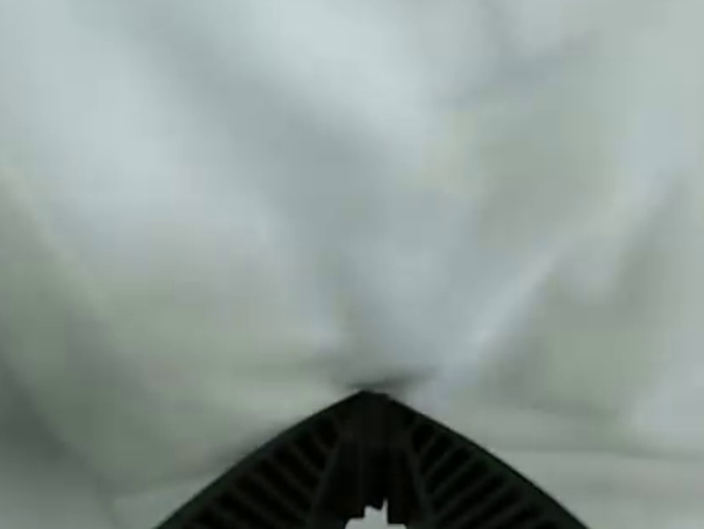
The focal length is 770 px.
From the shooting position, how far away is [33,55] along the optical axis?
0.107 metres

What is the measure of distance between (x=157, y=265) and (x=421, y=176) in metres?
0.041

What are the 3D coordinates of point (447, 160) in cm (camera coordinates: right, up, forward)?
(1.3, 1.5, 10.9)

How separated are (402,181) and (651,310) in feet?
0.141

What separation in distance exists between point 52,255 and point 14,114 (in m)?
0.020

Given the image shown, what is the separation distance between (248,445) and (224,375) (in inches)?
0.49

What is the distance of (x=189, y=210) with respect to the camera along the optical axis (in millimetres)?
114

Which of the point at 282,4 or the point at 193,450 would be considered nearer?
the point at 282,4

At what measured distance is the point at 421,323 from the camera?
0.119m

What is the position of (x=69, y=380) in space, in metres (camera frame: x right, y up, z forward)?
(-0.043, -0.018, 0.122)

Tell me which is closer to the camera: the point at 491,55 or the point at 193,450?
the point at 491,55

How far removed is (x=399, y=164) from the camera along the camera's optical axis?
10.9 cm

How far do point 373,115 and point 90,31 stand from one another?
0.038 metres

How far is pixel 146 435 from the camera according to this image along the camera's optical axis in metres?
0.125

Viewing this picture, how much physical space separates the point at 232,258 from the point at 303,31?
34 millimetres

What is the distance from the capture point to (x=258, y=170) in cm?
11.2

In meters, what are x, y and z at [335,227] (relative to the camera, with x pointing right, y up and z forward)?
(-0.002, 0.005, 0.114)

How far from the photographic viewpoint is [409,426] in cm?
11.5

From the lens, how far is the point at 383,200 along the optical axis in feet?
0.366

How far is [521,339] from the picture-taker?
0.390ft
